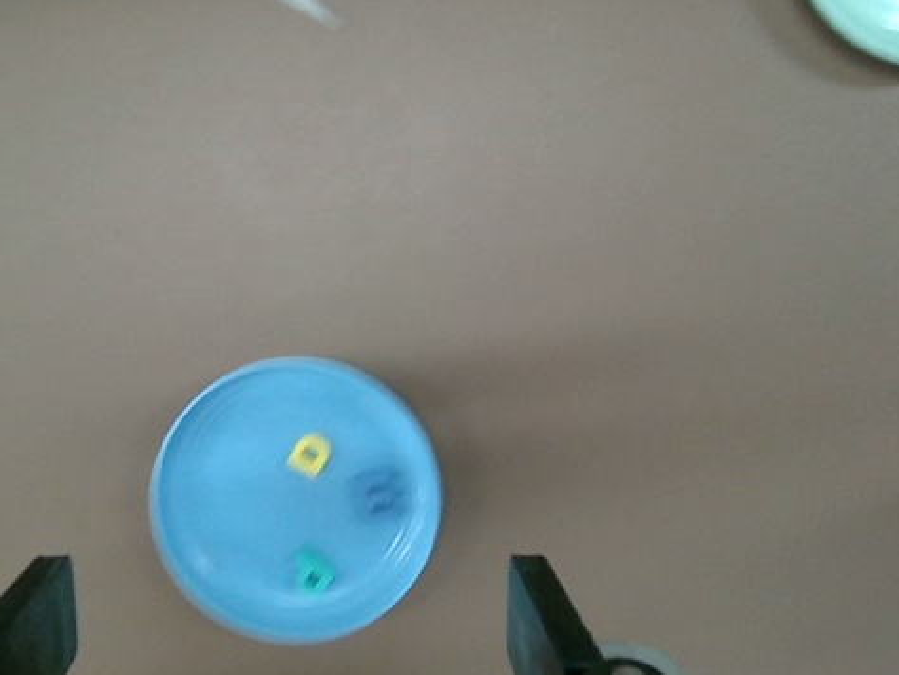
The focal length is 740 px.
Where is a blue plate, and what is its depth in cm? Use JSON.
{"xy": [293, 495], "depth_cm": 52.3}
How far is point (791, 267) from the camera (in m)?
0.511
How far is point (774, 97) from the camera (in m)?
0.504
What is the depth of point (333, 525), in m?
0.523
